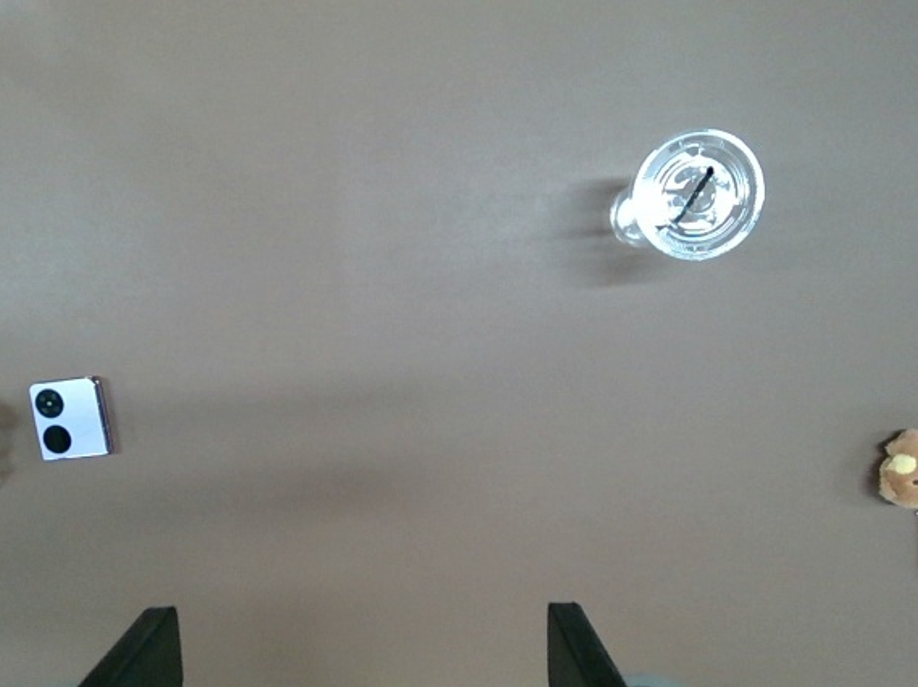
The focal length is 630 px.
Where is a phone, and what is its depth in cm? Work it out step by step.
Pixel: (70, 413)
Endpoints: (64, 380), (77, 456)
Size in the image = √((77 - 64)² + (456 - 380)²) = 77 px
Physical size ≈ 8.3 cm
Depth = focal length × physical size / size in the image = 630 × 8.3 / 77 = 67.9 cm
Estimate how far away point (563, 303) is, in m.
0.63
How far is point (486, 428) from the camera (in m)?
0.65
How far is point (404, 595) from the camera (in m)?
0.69
